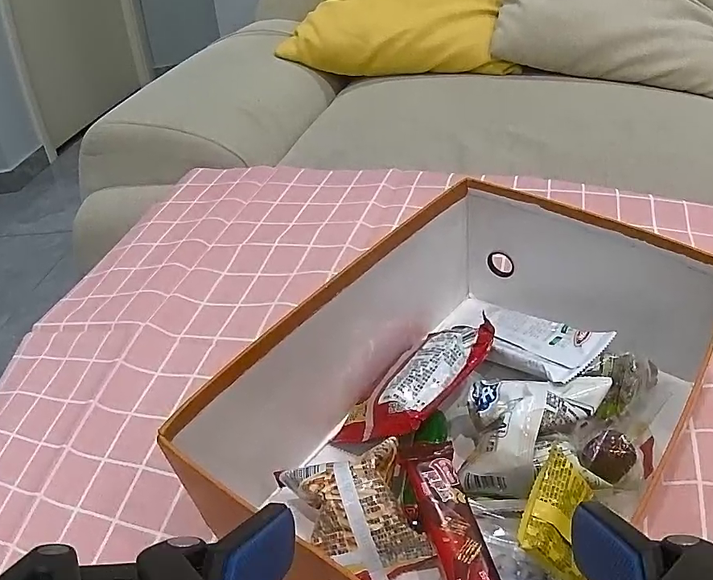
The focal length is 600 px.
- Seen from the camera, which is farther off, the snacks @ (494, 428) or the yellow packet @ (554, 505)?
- The more distant is the snacks.
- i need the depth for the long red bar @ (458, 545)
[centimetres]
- About 29.1 centimetres from the camera.
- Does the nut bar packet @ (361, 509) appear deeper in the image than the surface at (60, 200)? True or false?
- False
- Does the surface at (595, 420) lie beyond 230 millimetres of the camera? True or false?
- True
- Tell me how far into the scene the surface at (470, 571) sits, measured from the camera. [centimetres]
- I'd say 27.8 centimetres.
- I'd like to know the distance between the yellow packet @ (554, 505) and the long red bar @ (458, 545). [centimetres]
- About 5.7 centimetres.
